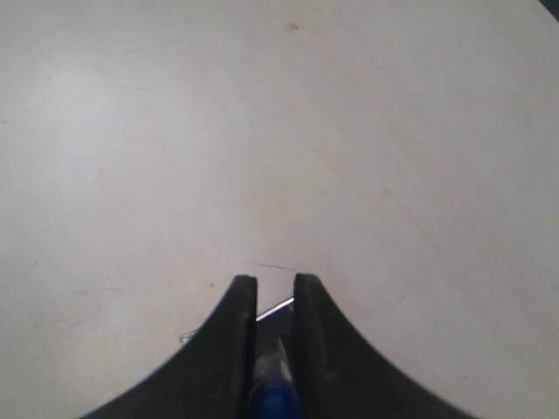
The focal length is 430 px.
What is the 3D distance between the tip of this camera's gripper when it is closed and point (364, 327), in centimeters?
13.6

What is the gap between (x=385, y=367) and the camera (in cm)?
7.5

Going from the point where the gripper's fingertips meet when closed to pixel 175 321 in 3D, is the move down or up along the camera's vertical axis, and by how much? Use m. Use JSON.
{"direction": "down", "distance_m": 0.038}

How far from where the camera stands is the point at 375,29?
31.2 cm

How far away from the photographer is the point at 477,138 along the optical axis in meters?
0.29

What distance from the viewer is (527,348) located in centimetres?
24.3

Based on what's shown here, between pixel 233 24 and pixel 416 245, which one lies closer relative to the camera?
pixel 416 245

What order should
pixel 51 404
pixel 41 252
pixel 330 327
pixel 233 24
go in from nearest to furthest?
pixel 330 327 → pixel 51 404 → pixel 41 252 → pixel 233 24

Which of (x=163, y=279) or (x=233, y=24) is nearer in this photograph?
(x=163, y=279)

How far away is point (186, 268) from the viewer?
0.795 feet

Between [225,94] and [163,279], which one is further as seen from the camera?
[225,94]

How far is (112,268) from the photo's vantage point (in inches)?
9.42

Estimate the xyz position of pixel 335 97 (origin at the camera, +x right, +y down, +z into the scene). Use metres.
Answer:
(0.038, -0.063, 0.289)

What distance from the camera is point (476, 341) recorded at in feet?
0.79

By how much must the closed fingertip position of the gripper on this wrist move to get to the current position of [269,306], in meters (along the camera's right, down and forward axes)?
(-0.004, 0.032, 0.119)

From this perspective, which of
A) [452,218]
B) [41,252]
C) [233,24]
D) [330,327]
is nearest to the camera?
[330,327]

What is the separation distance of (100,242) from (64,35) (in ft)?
0.48

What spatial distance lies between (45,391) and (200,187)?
13.1 centimetres

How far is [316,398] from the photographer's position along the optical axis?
3.06 inches

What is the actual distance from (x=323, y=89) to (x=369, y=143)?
0.05 metres

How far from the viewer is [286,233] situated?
254 millimetres

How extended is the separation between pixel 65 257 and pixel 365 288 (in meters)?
0.17

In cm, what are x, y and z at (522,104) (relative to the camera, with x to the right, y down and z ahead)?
(16.8, -6.0, 29.9)

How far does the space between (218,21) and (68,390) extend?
0.24 meters

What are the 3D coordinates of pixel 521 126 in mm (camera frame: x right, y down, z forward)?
(163, -44, 293)

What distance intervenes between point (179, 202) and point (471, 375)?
0.19m

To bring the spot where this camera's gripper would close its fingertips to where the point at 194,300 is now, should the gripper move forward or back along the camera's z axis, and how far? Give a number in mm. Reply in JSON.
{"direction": "forward", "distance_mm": 117}
